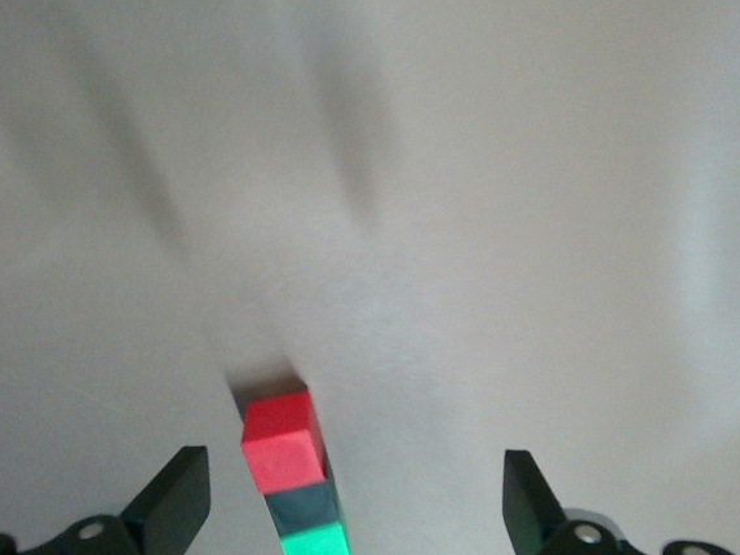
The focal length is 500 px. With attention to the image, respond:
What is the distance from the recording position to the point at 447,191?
0.261 metres

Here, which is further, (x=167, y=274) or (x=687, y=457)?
(x=687, y=457)

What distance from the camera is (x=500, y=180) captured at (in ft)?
0.860

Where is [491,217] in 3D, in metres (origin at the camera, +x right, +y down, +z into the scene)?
(0.066, -0.032, 0.269)

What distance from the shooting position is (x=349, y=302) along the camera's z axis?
27.5 centimetres

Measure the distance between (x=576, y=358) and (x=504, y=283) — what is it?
7.5 cm

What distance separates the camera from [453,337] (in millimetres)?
291

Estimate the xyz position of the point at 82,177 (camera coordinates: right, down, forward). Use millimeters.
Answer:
(-132, -46, 234)

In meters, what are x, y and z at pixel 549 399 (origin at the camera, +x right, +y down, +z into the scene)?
(0.116, 0.079, 0.315)

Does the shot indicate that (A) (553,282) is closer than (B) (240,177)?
No

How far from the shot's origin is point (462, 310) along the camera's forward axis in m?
0.285

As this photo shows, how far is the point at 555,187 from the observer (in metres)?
0.267

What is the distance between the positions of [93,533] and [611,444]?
0.329 metres

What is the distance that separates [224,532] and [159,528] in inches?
8.92

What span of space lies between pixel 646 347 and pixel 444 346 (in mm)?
134

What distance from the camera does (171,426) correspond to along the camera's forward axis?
0.286 meters

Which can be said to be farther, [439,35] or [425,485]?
[425,485]

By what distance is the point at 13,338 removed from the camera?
0.839ft

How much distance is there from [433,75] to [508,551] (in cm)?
32.7

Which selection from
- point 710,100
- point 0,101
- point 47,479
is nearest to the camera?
point 0,101

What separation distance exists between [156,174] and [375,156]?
0.340ft

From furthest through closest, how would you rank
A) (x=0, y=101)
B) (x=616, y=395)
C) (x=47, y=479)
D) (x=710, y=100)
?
(x=616, y=395) > (x=47, y=479) > (x=710, y=100) > (x=0, y=101)

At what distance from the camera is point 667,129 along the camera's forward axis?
0.263 m
